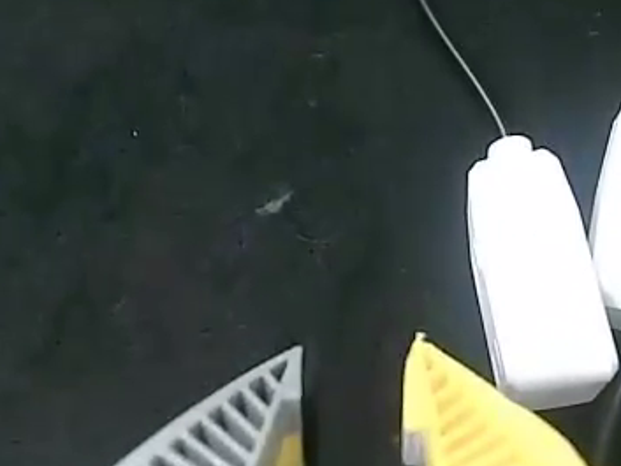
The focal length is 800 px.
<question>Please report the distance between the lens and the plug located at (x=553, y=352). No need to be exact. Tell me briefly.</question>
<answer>The z-distance from the camera to the plug located at (x=553, y=352) is 142 millimeters.</answer>
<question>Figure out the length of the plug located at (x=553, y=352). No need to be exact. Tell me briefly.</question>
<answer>Physically, the plug located at (x=553, y=352) is about 53 millimeters in length.</answer>
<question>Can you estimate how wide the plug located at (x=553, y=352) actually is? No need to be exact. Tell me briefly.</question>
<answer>In reality, the plug located at (x=553, y=352) is 22 millimeters wide.</answer>
